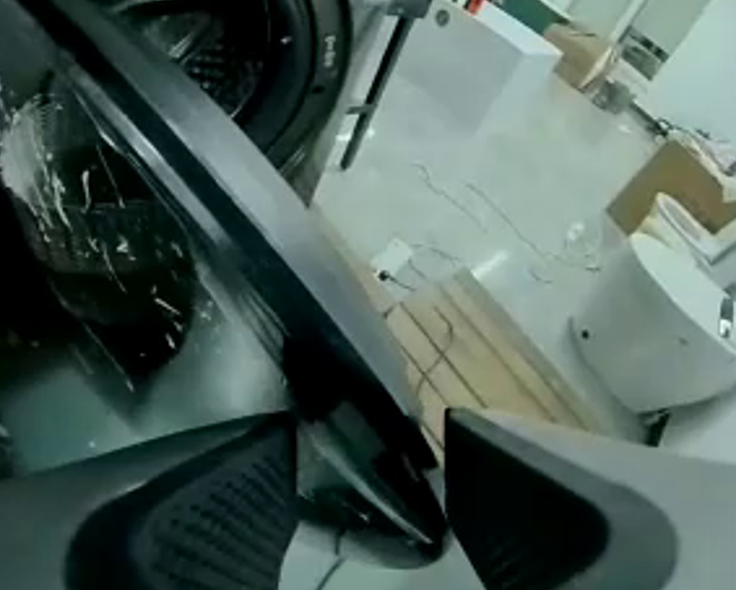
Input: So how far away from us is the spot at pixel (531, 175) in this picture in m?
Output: 2.40m
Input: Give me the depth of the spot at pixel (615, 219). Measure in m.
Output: 2.45m
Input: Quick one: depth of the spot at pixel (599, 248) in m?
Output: 2.19m
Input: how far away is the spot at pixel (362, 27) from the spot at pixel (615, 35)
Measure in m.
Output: 6.90m
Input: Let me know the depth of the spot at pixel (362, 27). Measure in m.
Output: 0.49m
